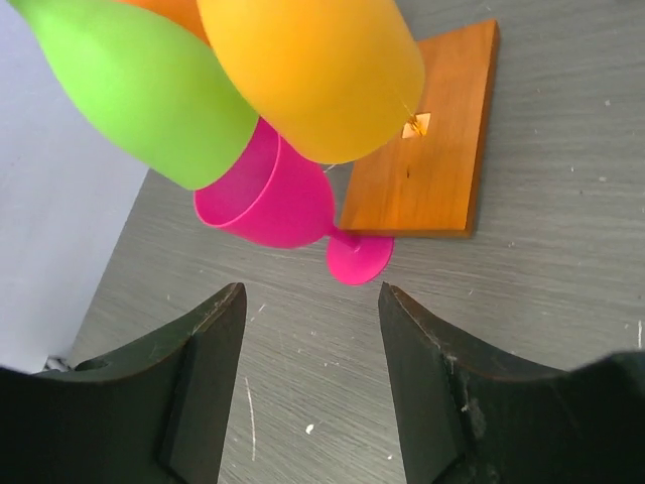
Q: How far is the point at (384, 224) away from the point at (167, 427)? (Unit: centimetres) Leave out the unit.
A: 29.5
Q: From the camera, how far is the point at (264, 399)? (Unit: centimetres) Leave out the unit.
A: 39.1
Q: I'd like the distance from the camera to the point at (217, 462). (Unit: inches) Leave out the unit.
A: 4.4
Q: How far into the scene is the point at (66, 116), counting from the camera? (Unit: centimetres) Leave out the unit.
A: 66.0
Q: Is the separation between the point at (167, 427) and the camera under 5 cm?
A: No.
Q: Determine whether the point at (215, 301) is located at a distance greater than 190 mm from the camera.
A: No.
